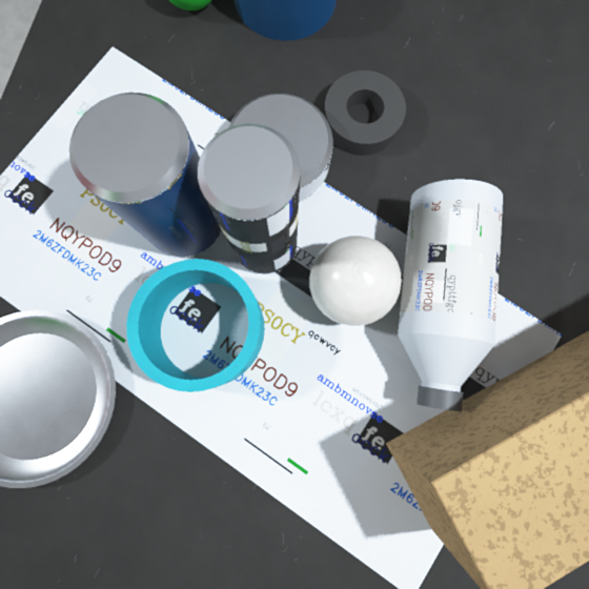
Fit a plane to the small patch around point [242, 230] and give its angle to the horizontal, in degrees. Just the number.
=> 90
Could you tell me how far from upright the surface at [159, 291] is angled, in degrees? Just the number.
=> 0
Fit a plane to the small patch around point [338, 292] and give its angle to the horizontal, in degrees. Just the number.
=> 39
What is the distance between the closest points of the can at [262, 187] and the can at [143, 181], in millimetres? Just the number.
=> 11
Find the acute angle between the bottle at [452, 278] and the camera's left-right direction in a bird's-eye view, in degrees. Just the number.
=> 82
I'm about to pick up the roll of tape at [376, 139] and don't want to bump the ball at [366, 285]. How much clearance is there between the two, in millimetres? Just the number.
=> 87
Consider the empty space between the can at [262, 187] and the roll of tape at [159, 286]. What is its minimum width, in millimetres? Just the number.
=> 12
